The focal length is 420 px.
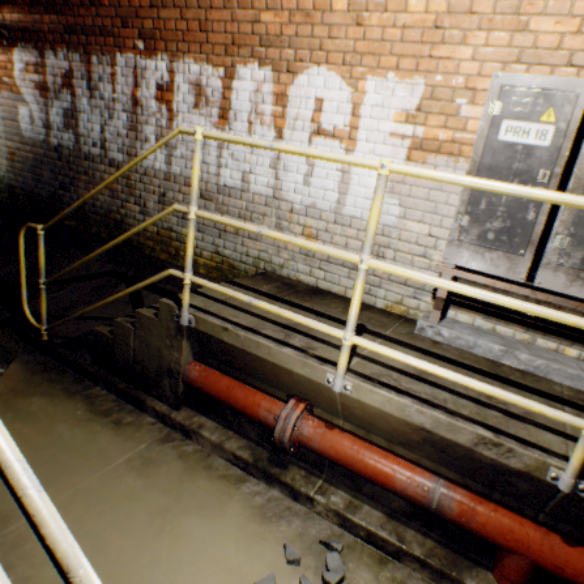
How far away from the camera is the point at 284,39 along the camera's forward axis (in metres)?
3.65

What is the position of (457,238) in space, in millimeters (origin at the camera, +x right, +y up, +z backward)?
(1224, 392, -3004)

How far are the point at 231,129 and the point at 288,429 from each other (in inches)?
117

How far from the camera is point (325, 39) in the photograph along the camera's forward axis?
3.46 meters

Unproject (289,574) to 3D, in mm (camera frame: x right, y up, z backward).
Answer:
(-8, -1572, -2324)

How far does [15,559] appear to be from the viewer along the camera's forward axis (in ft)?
7.30

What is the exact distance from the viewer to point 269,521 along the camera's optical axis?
8.64 feet

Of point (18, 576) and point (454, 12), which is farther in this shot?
point (454, 12)

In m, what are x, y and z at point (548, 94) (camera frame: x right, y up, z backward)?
(1.62, 1.24, -2.55)

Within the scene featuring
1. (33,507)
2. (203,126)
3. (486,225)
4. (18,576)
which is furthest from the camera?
(203,126)

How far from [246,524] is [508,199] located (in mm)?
2725

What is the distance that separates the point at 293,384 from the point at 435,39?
2700mm

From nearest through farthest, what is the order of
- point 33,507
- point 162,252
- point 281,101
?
point 33,507 → point 281,101 → point 162,252

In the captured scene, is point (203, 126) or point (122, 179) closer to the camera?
point (203, 126)

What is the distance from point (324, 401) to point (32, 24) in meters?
5.85

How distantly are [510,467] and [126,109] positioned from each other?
509 centimetres

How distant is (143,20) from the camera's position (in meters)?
4.39

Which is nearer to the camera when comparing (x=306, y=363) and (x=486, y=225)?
(x=306, y=363)

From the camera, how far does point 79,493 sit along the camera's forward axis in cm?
266

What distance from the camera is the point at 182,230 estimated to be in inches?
191

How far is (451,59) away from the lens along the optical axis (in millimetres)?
3013

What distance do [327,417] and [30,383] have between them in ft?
8.37

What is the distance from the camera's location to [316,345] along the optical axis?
9.33 feet
